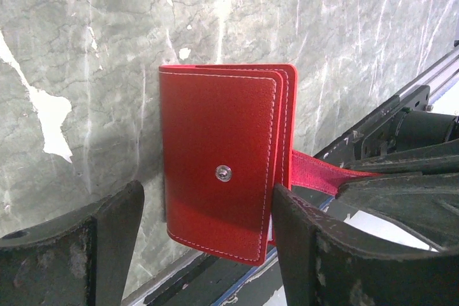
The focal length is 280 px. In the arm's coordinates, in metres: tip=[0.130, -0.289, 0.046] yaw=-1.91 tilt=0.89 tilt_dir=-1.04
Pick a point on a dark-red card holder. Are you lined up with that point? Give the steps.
Dark-red card holder: pixel (222, 160)
Where the gripper would land if lowered straight down: (202, 185)
Error right in the picture ~ 0.006 m
Error up in the picture ~ 0.015 m
Picture right, in the arm's axes = (cos(yaw), sin(yaw)) = (cos(-1.91), sin(-1.91)) = (-0.333, -0.943)
Picture up, in the arm's axes = (-sin(yaw), cos(yaw)) = (0.943, -0.333)
Move = error right * picture right + error up * picture up = 0.006 * (-0.333, -0.943) + 0.015 * (0.943, -0.333) = (0.012, -0.011) m
Target = tip + move = (0.130, -0.289) + (0.012, -0.011) = (0.142, -0.300) m
Distance to move = sqrt(0.012**2 + (-0.011)**2) = 0.016 m
Lined up (within 0.02 m)? 0.016 < 0.02, so yes
